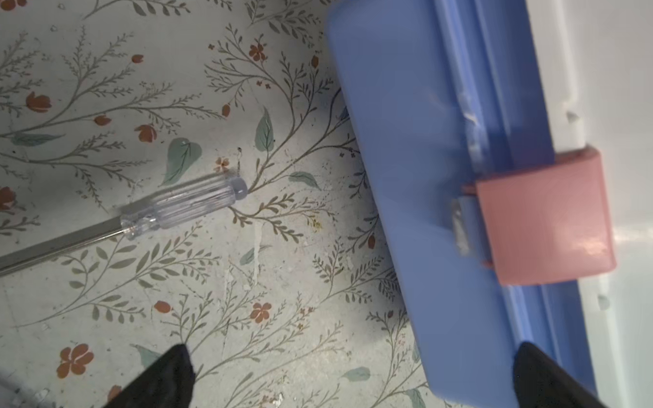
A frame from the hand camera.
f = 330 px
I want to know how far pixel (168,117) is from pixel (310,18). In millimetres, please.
139 mm
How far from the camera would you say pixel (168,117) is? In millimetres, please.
228 mm
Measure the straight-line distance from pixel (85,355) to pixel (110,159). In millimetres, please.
108 mm
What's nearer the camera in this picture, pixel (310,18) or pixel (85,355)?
pixel (85,355)
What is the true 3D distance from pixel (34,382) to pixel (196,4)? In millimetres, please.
237 mm
